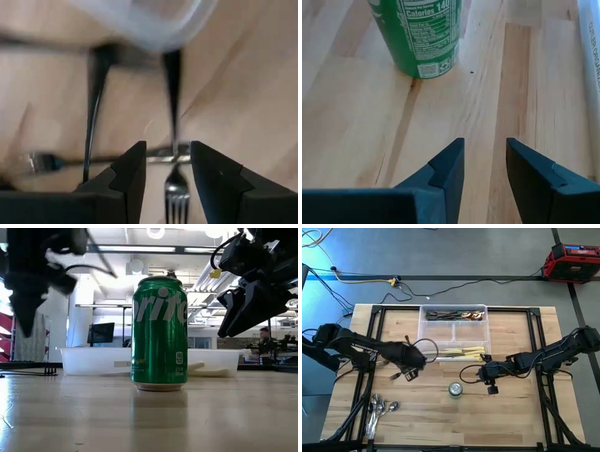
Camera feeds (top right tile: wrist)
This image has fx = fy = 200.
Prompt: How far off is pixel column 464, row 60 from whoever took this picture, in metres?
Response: 0.210 metres

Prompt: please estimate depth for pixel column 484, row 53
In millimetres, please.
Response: 214 millimetres

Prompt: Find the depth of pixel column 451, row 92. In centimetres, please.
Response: 19.7 centimetres

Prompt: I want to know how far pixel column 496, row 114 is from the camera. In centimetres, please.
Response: 18.9 centimetres

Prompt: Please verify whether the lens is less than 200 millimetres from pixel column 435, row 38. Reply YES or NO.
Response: YES

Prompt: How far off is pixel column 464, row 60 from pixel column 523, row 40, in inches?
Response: 2.9 inches

